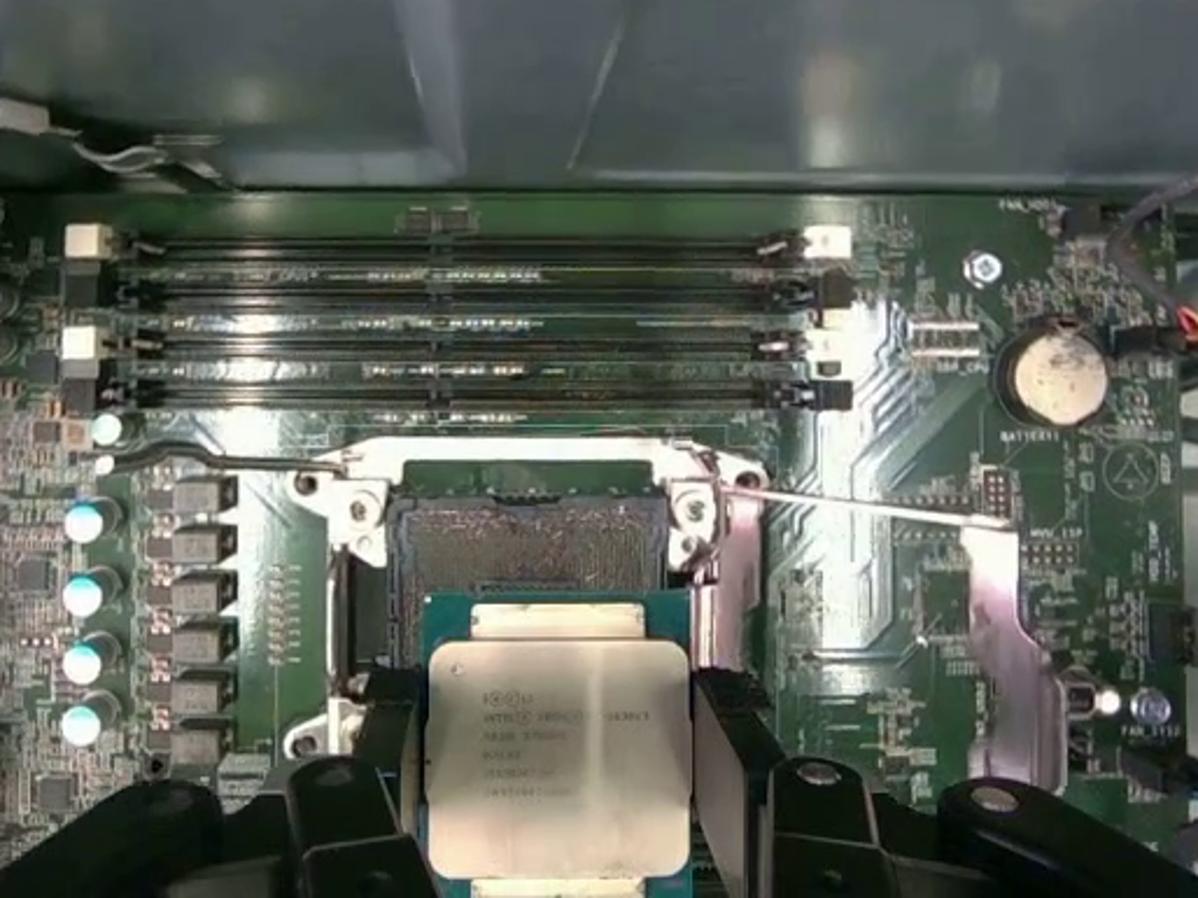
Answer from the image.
If you slide a card upward over the picture from the bottom, which of the cpu or the coin battery at (1054, 374) disappears sooner?
the cpu

If the coin battery at (1054, 374) and the open socket traded places, would the open socket then be on the left or right of the coin battery at (1054, 374) in the photo?
right

If a level laser beam moves upward across the image from its bottom, which of the open socket or the coin battery at (1054, 374) does it cross first?
the open socket

Which side of the open socket is the inner side, facing the coin battery at (1054, 374), in the image, right or left?
right

Cutting away the image from the bottom up, is the cpu gone before the open socket?
yes

